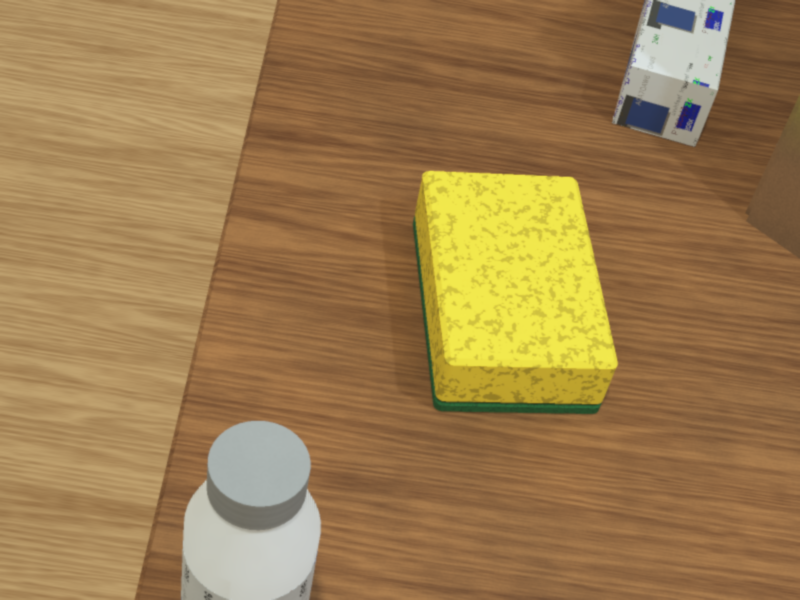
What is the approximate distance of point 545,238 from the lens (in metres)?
0.595

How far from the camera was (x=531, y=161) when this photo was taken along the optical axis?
2.215 ft

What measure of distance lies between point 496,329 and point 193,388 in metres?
0.123

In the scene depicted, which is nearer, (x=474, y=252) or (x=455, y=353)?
(x=455, y=353)

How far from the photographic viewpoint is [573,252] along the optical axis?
59.2 cm

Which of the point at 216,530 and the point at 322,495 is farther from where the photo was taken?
the point at 322,495

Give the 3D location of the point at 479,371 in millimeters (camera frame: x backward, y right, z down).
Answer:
(-551, 31, 28)

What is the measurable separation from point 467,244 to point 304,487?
0.202 metres

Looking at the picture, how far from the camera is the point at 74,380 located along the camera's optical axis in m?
1.377

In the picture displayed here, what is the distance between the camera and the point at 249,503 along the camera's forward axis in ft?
1.316

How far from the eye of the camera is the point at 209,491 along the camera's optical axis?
1.350ft

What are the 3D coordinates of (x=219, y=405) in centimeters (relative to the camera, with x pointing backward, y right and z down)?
(-55.8, -7.2, 4.2)

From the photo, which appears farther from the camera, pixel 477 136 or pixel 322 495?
pixel 477 136

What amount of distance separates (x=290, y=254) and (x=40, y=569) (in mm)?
728

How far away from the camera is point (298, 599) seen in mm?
445

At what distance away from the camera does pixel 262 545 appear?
0.416 m

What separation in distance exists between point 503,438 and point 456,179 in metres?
0.119
